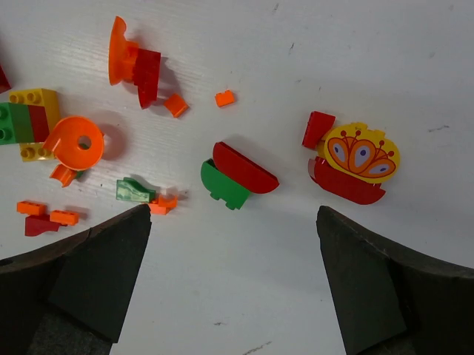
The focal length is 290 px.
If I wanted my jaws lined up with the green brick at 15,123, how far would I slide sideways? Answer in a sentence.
I need to move sideways to line up with the green brick at 15,123, and the move is 172 mm to the left.

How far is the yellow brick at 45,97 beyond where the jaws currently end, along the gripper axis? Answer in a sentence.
To be level with the yellow brick at 45,97, the gripper must still advance 136 mm.

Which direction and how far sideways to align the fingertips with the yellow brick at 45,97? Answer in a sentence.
Centering the tool tip on the yellow brick at 45,97 calls for a sideways translation of 173 mm to the left.

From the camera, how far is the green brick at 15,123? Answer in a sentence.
Along the camera's viewing axis, the green brick at 15,123 is 224 mm out.

